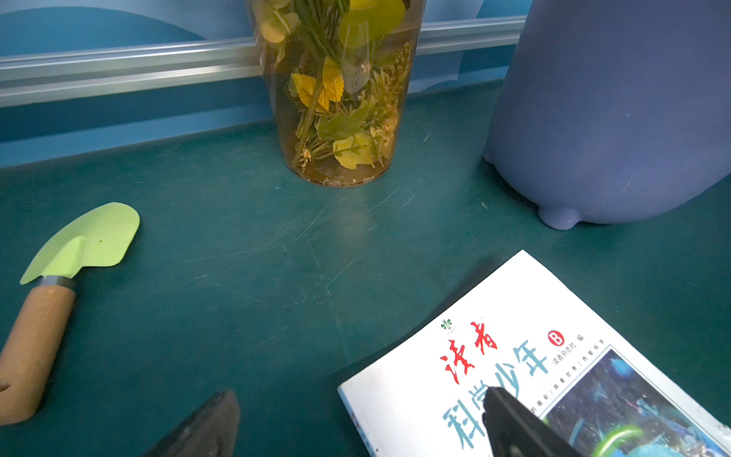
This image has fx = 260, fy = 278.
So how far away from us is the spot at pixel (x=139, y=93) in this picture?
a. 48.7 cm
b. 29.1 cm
b
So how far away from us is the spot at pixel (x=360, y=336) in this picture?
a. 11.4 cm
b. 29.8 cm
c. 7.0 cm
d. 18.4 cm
d
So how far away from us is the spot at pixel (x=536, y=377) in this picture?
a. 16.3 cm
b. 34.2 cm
a
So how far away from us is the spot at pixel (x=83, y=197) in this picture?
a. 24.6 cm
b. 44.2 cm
a
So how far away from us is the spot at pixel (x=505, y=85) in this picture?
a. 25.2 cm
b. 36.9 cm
a
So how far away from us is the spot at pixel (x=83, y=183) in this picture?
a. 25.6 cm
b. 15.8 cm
a
